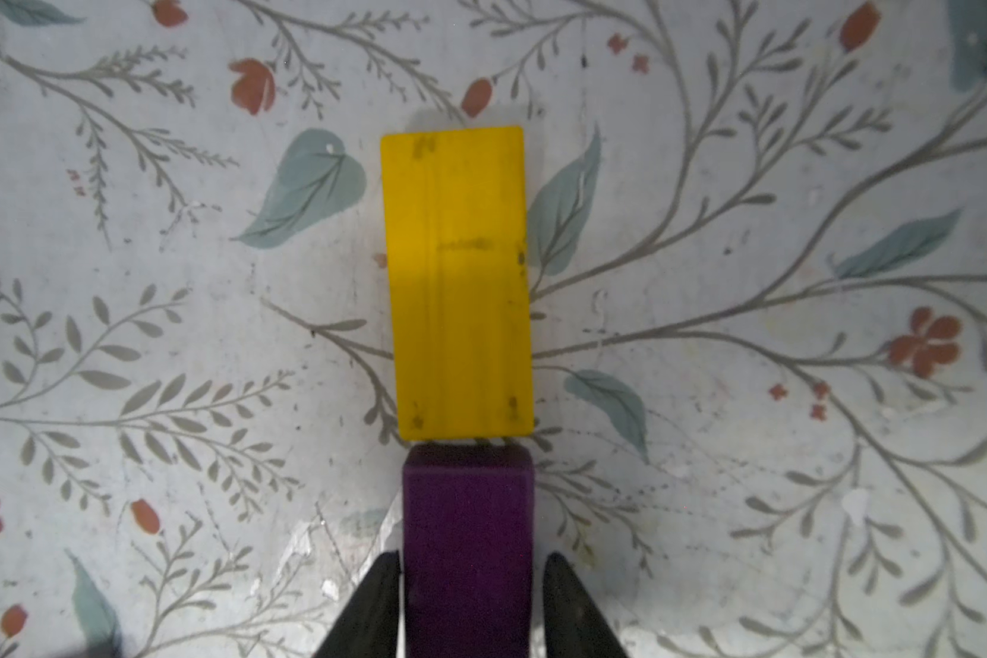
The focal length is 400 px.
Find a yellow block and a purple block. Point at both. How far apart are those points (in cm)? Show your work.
Yellow block: pixel (459, 283), depth ≈ 8.3 cm
Purple block: pixel (467, 568), depth ≈ 8.7 cm
Gap in the image plane ≈ 5.7 cm
Depth gap = 8.7 − 8.3 = 0.4 cm
Straight-line distance = √(gap in the image plane² + depth gap²) = √(5.7² + 0.4²) = 5.7 cm
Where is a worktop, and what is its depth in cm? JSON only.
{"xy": [106, 309], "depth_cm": 10.1}
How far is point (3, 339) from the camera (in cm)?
10.2
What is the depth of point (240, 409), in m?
0.102
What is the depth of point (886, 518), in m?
0.098
